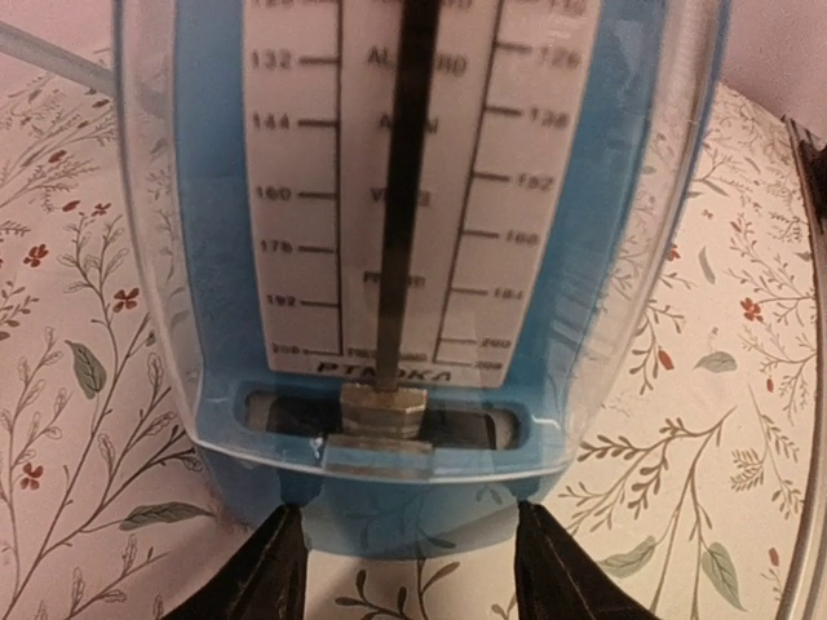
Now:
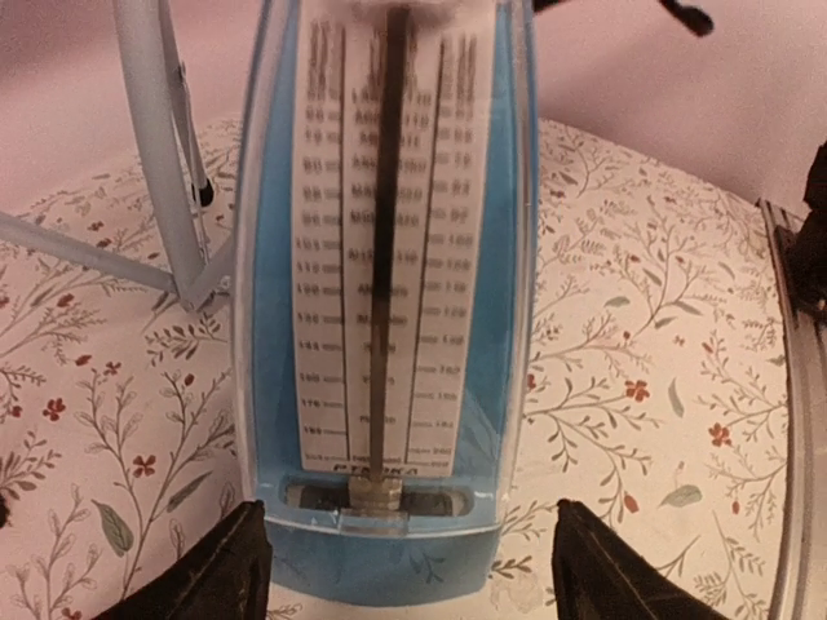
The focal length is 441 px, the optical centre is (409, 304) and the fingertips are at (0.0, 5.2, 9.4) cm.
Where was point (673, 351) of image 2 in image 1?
[702, 222]
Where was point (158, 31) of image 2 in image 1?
out of view
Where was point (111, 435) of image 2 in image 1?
[94, 273]
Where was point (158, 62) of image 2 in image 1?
out of view
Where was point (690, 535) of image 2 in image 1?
[727, 404]
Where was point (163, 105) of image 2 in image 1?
out of view
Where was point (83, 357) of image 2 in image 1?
[71, 203]
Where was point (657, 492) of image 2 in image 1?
[691, 353]
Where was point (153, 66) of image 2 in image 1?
out of view
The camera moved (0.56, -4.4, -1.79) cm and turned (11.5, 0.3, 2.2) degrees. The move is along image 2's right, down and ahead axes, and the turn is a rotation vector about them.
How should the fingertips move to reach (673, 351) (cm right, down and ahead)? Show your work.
Same point in image 1: (702, 222)
Lens distortion: too large to triangulate
Estimated depth ≈ 26.6 cm
Right of the camera ≈ 18.2 cm
Down from the camera ≈ 3.3 cm
From the fingertips = (right, down, depth) - fingertips = (18.2, 3.3, 26.6) - (0.0, 5.2, 9.4) = (18.2, -1.9, 17.2) cm
Between the fingers? no
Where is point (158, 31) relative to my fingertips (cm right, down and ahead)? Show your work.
Same point in image 1: out of view, so can't triangulate
Estimated depth ≈ 13.7 cm
Right of the camera ≈ -10.3 cm
Down from the camera ≈ -11.2 cm
From the fingertips = (right, down, depth) - fingertips = (-10.3, -11.2, 13.7) - (0.0, 5.2, 9.4) = (-10.3, -16.4, 4.3) cm
Between the fingers? no
